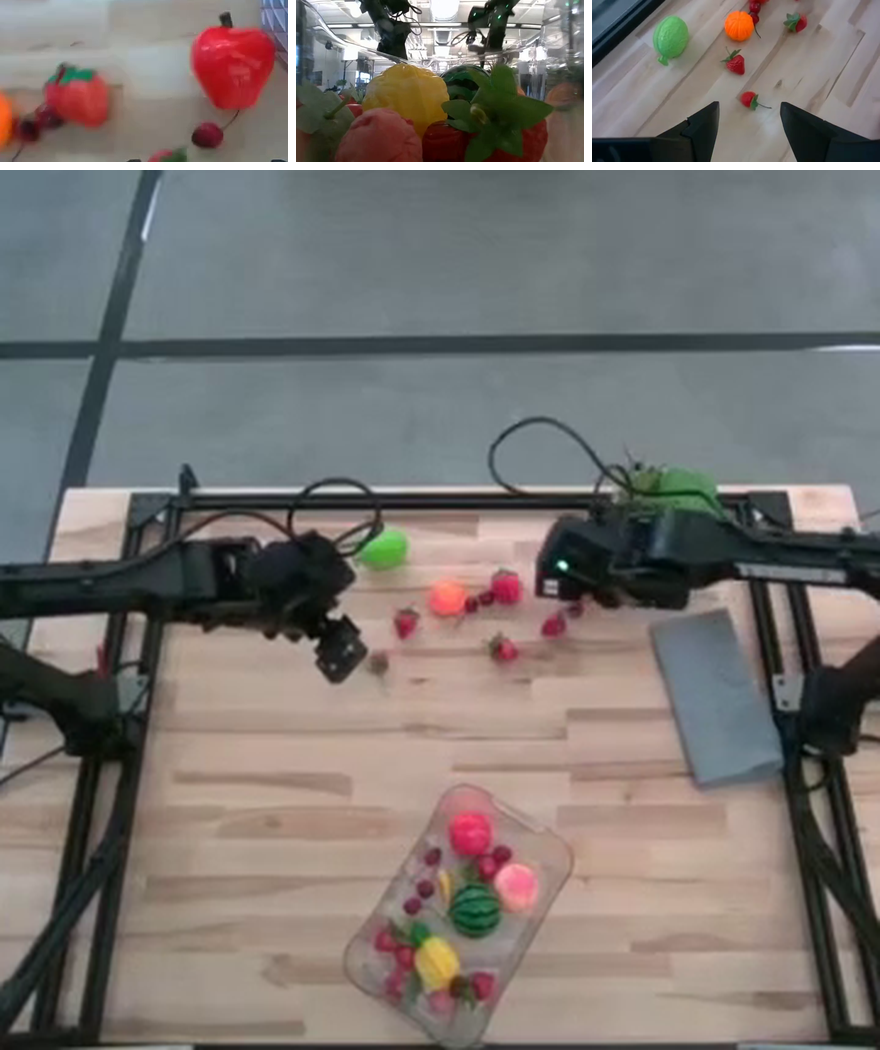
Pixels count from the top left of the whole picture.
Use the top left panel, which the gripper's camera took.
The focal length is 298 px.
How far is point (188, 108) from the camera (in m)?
0.240
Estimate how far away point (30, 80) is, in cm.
25.9
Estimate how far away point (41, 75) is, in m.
0.258
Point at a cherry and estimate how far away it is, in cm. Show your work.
Pixel: (206, 135)
Opposite edges: (192, 135), (223, 135)
Span in pixels = 223 - 192 = 31 px
Actual span ~ 2.4 cm
Depth = focal length * actual span / span in pixels = 298 * 2.4 / 31 = 23.1 cm
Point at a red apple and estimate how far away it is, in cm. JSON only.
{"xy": [232, 63], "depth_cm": 18.8}
